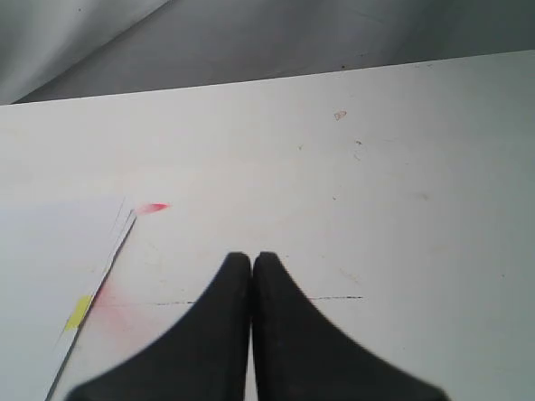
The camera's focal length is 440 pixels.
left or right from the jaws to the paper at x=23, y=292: left
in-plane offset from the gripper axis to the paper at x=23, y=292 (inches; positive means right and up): -7.1, -5.4
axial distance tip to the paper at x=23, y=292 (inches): 8.5
